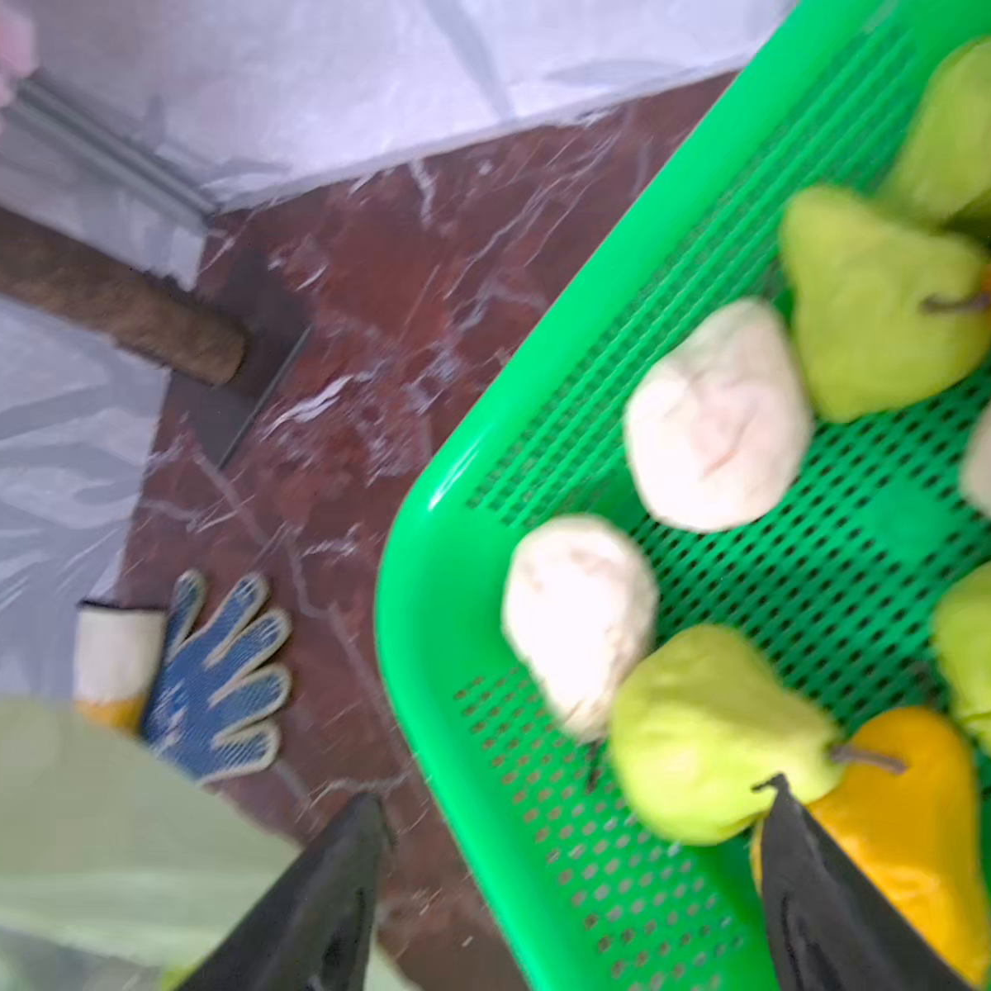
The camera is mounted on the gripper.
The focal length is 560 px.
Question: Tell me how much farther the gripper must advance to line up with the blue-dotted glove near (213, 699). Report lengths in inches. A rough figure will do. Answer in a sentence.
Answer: For the fingertips to be even with the blue-dotted glove near (213, 699), the arm must advance 9 in.

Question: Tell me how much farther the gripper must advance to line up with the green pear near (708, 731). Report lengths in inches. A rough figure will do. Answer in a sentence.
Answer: For the fingertips to be even with the green pear near (708, 731), the arm must advance 3 in.

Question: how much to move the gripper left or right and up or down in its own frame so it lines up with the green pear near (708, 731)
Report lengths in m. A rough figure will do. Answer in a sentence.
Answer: The alignment correction needed for the green pear near (708, 731) in the gripper's own frame is 0.05 m to the right and 0.06 m down.

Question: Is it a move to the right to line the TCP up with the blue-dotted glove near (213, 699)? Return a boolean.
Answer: false

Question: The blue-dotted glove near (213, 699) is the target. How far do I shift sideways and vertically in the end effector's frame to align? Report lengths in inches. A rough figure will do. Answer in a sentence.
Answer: In the end effector's frame, pointing the fingers straight at the blue-dotted glove near (213, 699) calls for a shift of 10 in to the left and 9 in down.

